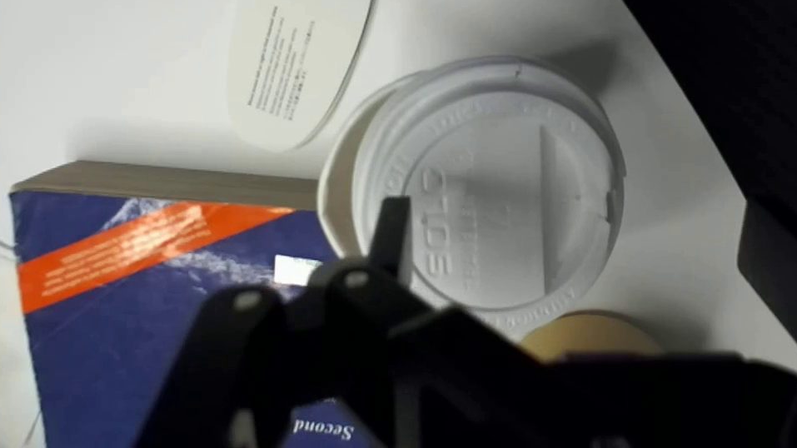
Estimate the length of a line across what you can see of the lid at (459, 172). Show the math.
Actual span ~ 8.4 cm
Opposite edges: (365, 135), (615, 234)
Span in the image = sqrt((615 - 365)**2 + (234 - 135)**2) = 269 px
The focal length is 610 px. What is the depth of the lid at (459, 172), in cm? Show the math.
Depth = focal length * actual span / span in the image = 610 * 8.4 / 269 = 19.0 cm
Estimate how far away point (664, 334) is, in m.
0.325
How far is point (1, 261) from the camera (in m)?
0.359
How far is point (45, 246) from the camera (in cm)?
30.0
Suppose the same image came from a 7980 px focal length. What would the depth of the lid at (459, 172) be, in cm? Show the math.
Depth = focal length * actual span / span in the image = 7980 * 8.4 / 269 = 249.2 cm
